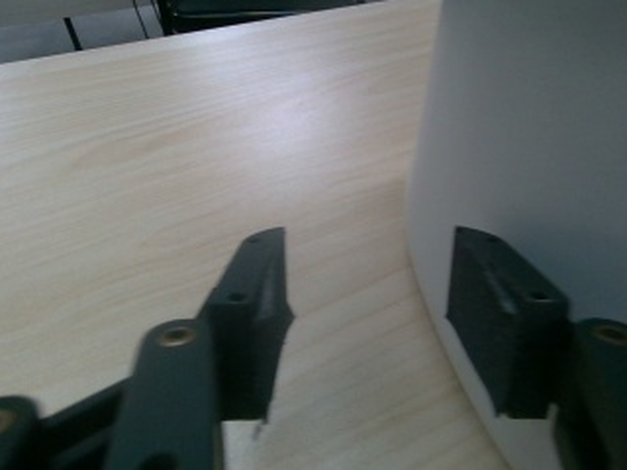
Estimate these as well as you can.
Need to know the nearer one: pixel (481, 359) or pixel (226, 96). pixel (481, 359)
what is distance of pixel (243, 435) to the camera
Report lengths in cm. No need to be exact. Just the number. 13
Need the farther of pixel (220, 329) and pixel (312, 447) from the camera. pixel (312, 447)
